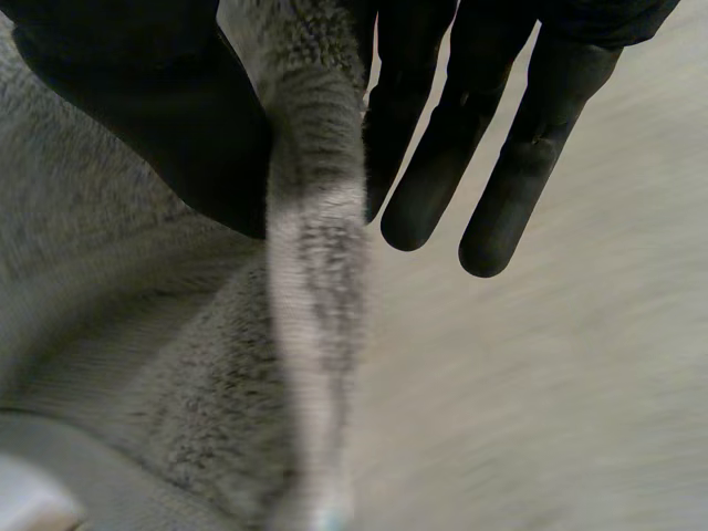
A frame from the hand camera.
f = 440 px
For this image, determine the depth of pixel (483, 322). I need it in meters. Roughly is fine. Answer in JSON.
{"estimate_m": 0.56}
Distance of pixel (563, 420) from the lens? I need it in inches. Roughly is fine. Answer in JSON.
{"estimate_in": 21}
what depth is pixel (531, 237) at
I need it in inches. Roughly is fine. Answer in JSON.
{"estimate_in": 21}
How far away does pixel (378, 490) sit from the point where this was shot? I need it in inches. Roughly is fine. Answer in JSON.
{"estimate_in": 24}
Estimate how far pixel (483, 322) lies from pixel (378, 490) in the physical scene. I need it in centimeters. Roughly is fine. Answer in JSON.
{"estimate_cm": 29}
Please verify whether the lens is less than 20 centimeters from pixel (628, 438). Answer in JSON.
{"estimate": false}
